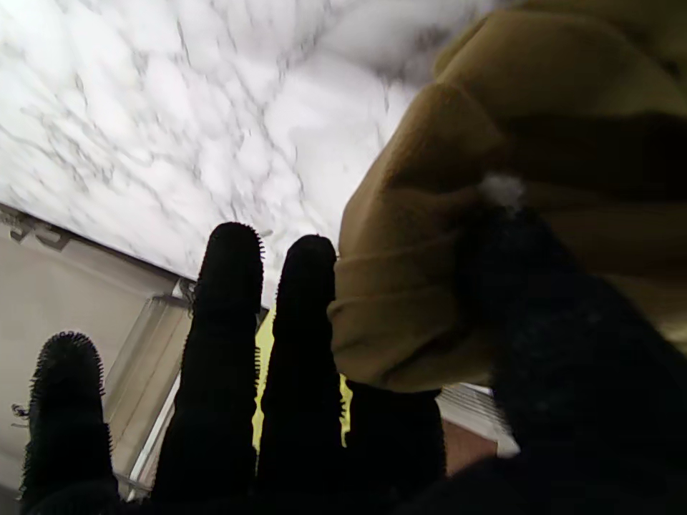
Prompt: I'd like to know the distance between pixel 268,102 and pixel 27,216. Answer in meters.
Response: 0.52

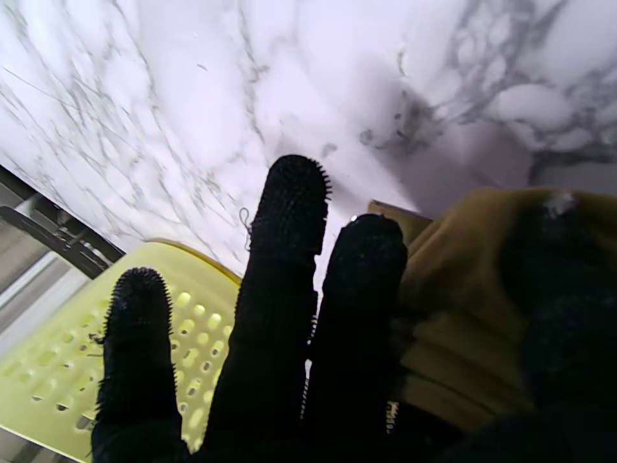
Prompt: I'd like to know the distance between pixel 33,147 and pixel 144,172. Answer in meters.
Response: 0.15

